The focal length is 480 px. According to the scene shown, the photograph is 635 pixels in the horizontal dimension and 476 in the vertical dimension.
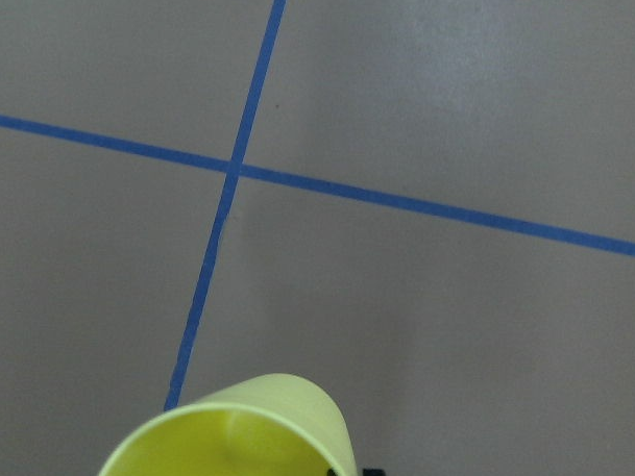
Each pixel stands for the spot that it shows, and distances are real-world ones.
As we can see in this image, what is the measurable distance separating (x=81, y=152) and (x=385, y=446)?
0.322 meters

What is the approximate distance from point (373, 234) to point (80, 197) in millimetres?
231

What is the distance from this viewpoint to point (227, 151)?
0.371 m

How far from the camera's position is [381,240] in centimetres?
35.5

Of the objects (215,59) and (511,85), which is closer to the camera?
(511,85)

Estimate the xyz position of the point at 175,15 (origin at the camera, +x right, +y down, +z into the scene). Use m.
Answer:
(-0.114, -0.179, 0.384)

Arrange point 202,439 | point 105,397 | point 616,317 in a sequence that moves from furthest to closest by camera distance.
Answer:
1. point 105,397
2. point 616,317
3. point 202,439

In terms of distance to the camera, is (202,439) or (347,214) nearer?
(202,439)

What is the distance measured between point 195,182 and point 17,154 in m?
0.151

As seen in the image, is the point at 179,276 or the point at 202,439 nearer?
the point at 202,439

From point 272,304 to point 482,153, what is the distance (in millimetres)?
190

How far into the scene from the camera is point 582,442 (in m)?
0.332

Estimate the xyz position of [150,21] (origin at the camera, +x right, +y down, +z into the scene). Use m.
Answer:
(-0.134, -0.175, 0.386)

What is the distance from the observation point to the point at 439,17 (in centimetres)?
36.4

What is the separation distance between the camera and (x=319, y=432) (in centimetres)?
17.7

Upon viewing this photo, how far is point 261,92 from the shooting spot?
0.372m

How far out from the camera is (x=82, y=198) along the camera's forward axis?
1.240ft

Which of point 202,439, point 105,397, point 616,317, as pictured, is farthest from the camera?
point 105,397

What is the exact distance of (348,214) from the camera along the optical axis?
1.176ft

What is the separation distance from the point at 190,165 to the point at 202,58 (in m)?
0.086

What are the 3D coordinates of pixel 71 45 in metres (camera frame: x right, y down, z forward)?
(-0.201, -0.158, 0.390)

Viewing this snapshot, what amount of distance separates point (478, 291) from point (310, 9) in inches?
9.82

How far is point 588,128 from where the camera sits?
1.140 ft
